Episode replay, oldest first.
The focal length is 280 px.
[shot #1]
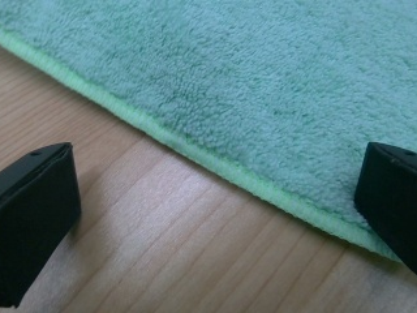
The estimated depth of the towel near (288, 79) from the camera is 0.104 metres.
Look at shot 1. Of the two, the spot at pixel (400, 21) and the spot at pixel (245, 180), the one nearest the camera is the spot at pixel (245, 180).
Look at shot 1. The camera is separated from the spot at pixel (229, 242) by 0.093 metres.
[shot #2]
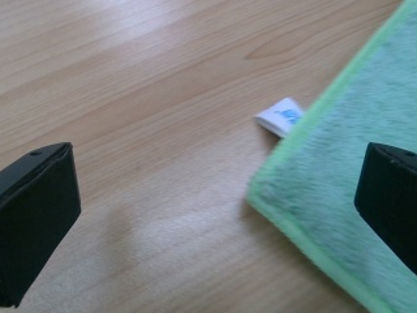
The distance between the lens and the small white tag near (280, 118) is 0.141 metres.
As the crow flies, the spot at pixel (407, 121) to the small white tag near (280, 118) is 0.062 metres.
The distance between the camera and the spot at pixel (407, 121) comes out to 0.142 metres.
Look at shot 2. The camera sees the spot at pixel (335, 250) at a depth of 0.115 metres.
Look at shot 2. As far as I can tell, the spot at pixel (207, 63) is 0.156 metres from the camera.
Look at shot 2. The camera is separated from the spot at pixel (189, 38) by 0.164 metres.
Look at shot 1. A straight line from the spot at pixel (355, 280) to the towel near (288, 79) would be 0.071 metres long.
